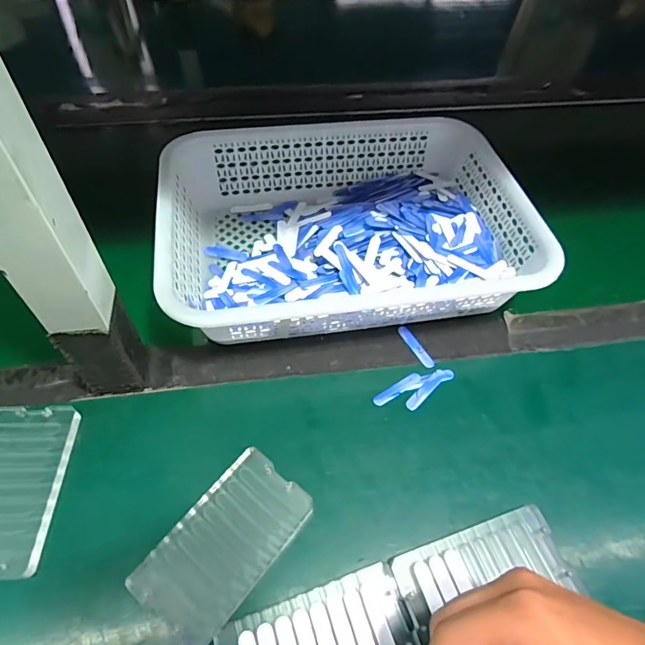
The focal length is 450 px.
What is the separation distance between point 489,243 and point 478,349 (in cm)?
12.5

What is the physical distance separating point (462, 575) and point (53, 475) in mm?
312

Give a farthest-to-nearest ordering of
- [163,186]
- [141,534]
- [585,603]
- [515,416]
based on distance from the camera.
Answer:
[163,186] → [515,416] → [141,534] → [585,603]

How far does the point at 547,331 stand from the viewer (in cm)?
44.6

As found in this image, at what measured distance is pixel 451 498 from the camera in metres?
0.350

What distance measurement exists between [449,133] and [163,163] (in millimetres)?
325

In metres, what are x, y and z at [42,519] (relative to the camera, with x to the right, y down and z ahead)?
(-0.204, 0.143, 0.325)

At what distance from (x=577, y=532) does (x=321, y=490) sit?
0.649ft

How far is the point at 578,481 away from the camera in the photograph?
363 mm

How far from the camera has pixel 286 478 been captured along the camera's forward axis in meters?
0.348

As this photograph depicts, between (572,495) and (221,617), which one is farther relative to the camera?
(572,495)

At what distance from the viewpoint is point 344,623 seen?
291 mm

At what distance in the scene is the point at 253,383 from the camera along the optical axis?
394 millimetres

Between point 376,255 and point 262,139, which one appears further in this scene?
point 262,139

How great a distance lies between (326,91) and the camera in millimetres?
713

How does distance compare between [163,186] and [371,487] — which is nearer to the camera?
[371,487]

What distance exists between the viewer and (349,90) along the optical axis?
2.333ft

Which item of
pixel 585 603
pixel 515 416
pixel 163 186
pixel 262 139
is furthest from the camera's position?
pixel 262 139

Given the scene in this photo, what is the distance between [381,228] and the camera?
475 millimetres

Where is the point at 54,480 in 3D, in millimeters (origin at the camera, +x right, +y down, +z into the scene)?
(-205, 121, 341)

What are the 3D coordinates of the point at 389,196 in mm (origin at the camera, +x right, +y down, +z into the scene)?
(78, -146, 518)

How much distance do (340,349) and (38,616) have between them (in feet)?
0.972

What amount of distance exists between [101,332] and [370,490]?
0.233 meters
